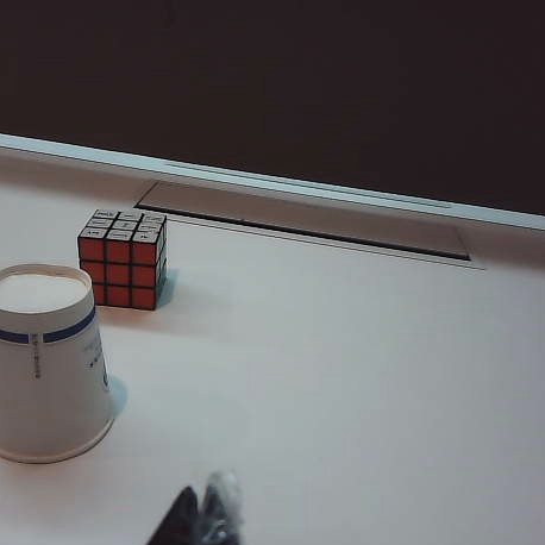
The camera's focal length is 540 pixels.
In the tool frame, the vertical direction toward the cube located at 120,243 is down.
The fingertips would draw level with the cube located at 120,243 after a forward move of 29.0 cm.
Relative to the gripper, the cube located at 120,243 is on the left.
